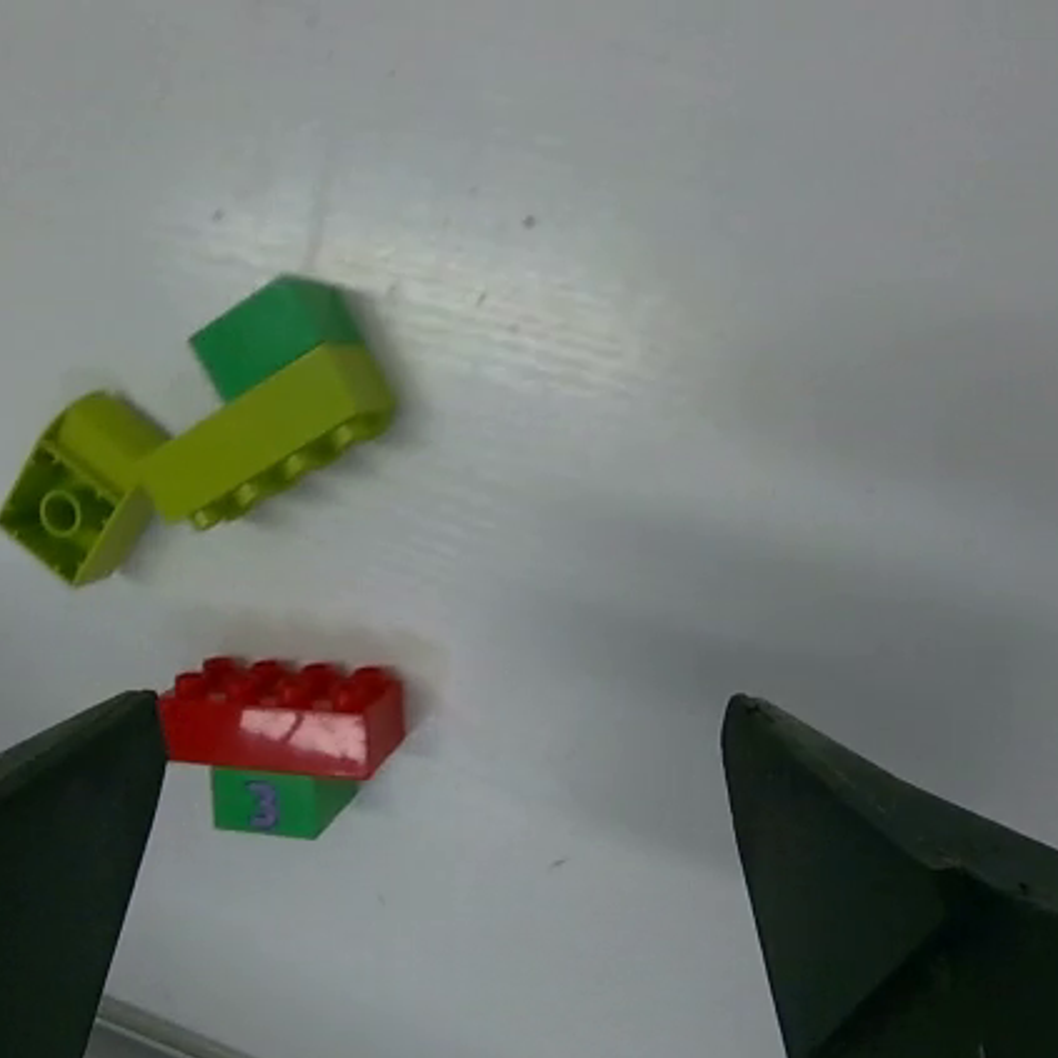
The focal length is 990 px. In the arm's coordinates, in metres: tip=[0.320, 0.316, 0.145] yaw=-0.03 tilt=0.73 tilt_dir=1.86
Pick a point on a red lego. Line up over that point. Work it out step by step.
Red lego: at (313, 719)
Spot straight below the gripper: (583, 582)
Error right in the picture: about -0.066 m
Error up in the picture: about -0.035 m
Picture right, in the arm's axes = (cos(yaw), sin(yaw)) = (cos(-0.03), sin(-0.03)) = (1.000, -0.030)
Picture up, in the arm's axes = (-sin(yaw), cos(yaw)) = (0.030, 1.000)
Move = error right * picture right + error up * picture up = -0.066 * (1.000, -0.030) + (-0.035) * (0.030, 1.000) = (-0.067, -0.033) m
Goal = tip + move = (0.320, 0.316) + (-0.067, -0.033) = (0.253, 0.283) m
Length of the move = sqrt((-0.067)^2 + (-0.033)^2) = 0.075 m
Already lined up (within 0.02 m)? 0.075 >= 0.02, so no
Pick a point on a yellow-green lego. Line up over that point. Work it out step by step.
Yellow-green lego: at (73, 506)
Spot straight below the gripper: (583, 582)
Error right in the picture: about -0.151 m
Error up in the picture: about 0.017 m
Picture right, in the arm's axes = (cos(yaw), sin(yaw)) = (cos(-0.03), sin(-0.03)) = (1.000, -0.030)
Picture up, in the arm's axes = (-sin(yaw), cos(yaw)) = (0.030, 1.000)
Move = error right * picture right + error up * picture up = -0.151 * (1.000, -0.030) + 0.017 * (0.030, 1.000) = (-0.150, 0.022) m
Goal = tip + move = (0.320, 0.316) + (-0.150, 0.022) = (0.170, 0.338) m
Length of the move = sqrt((-0.150)^2 + 0.022^2) = 0.152 m
Already lined up (within 0.02 m)? 0.152 >= 0.02, so no
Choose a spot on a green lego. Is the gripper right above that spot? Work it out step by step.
Green lego: at (258, 801)
Spot straight below the gripper: (583, 582)
Error right in the picture: about -0.085 m
Error up in the picture: about -0.061 m
Picture right, in the arm's axes = (cos(yaw), sin(yaw)) = (cos(-0.03), sin(-0.03)) = (1.000, -0.030)
Picture up, in the arm's axes = (-sin(yaw), cos(yaw)) = (0.030, 1.000)
Move = error right * picture right + error up * picture up = -0.085 * (1.000, -0.030) + (-0.061) * (0.030, 1.000) = (-0.087, -0.058) m
Goal = tip + move = (0.320, 0.316) + (-0.087, -0.058) = (0.233, 0.258) m
Length of the move = sqrt((-0.087)^2 + (-0.058)^2) = 0.105 m
Lined up (within 0.02 m)? 0.105 >= 0.02, so no
